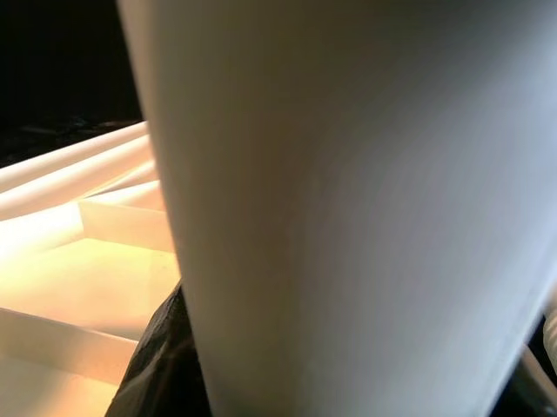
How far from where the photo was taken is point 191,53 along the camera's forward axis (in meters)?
0.059

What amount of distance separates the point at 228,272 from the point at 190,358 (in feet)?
0.055

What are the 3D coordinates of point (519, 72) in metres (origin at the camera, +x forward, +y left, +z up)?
(0.051, -0.035, 0.019)

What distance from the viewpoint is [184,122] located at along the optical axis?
6.5 cm

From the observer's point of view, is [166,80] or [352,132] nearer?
[352,132]

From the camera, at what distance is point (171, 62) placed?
0.076 metres

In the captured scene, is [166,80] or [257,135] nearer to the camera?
[257,135]

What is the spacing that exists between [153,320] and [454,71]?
67 millimetres

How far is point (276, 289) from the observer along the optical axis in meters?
0.063

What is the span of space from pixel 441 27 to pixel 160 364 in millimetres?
69

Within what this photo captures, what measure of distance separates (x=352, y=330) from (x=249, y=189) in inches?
1.23

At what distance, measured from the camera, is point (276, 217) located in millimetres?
59

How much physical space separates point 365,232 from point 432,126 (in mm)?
19

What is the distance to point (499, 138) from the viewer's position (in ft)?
0.177

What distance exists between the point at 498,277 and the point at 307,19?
0.175ft

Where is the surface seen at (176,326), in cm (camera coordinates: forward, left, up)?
(6.5, 1.9, -2.3)

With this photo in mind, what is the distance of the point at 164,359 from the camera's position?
61 millimetres

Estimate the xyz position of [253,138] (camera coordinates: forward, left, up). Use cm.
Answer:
(5.4, 0.4, 1.0)

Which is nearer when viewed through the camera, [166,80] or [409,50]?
[409,50]

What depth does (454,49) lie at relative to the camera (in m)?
0.050

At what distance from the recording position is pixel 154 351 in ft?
0.204
